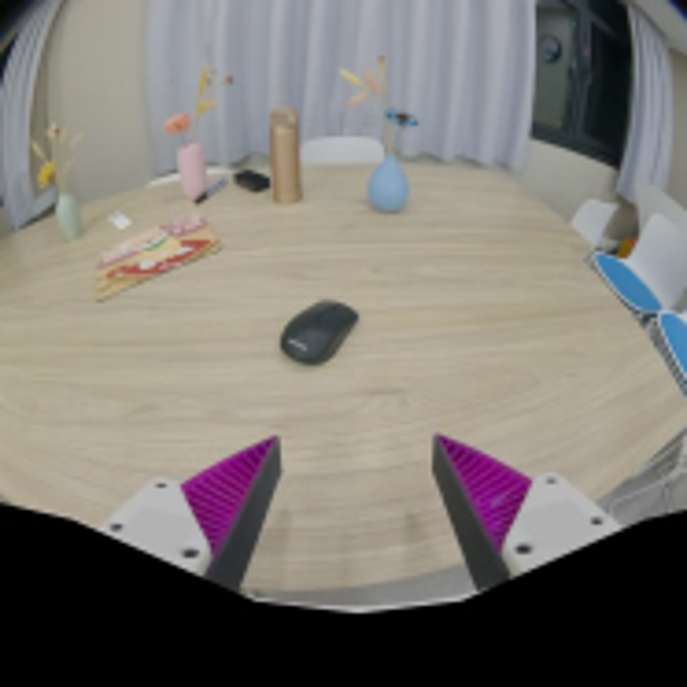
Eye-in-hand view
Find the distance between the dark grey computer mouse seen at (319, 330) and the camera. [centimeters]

35.7 cm

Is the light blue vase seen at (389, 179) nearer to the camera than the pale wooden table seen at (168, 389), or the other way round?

the pale wooden table

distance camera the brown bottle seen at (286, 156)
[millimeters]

579 mm

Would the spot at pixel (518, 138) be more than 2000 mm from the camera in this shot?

no

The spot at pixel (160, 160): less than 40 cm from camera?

no

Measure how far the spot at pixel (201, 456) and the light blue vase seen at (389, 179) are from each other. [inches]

22.3 in

